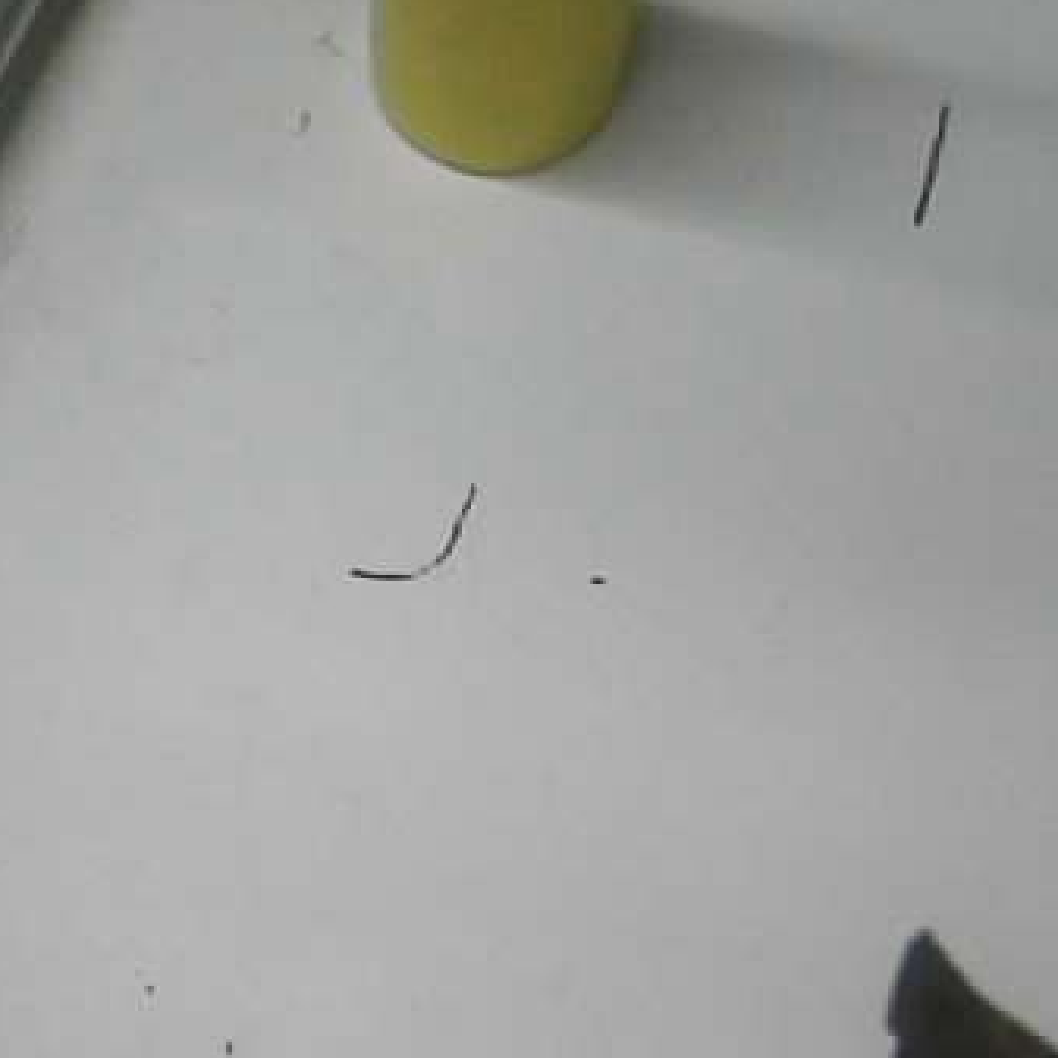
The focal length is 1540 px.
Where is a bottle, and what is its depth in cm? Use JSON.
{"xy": [494, 73], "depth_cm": 36.4}
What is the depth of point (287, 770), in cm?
33.6
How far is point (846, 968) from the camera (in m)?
0.321
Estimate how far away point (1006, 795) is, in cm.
33.4
